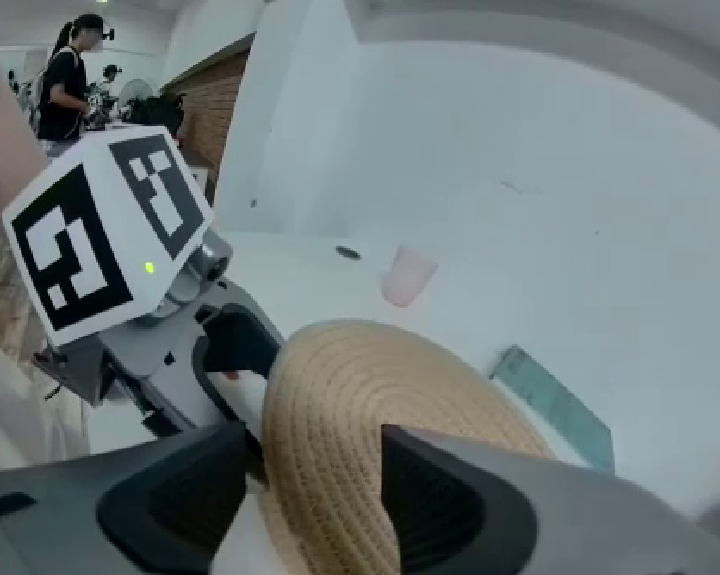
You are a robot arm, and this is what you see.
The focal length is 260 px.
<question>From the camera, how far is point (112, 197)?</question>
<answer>5.8 centimetres</answer>
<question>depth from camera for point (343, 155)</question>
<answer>74.3 centimetres</answer>
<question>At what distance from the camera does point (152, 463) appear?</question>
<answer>4.5 centimetres</answer>
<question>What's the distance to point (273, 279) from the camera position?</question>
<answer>40.5 centimetres</answer>
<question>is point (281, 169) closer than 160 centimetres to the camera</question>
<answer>yes</answer>
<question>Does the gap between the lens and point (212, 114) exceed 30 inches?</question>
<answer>yes</answer>
